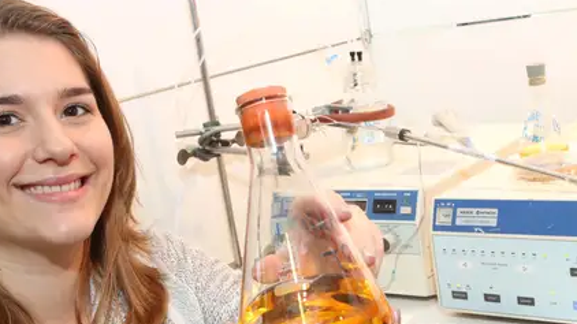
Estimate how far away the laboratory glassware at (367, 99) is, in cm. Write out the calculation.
Endpoints: (362, 50), (363, 170)
True span: about 23.5 cm
Span in the image = sqrt((363 - 362)^2 + (170 - 50)^2) = 120 px
Focal length: about 820 px
Distance = focal length * true span / span in the image = 820 * 23.5 / 120 = 160.6 cm
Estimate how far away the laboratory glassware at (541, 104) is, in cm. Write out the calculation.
Endpoints: (535, 62), (546, 151)
True span: about 16.8 cm
Span in the image = sqrt((546 - 535)^2 + (151 - 62)^2) = 90 px
Distance = focal length * true span / span in the image = 820 * 16.8 / 90 = 153.1 cm
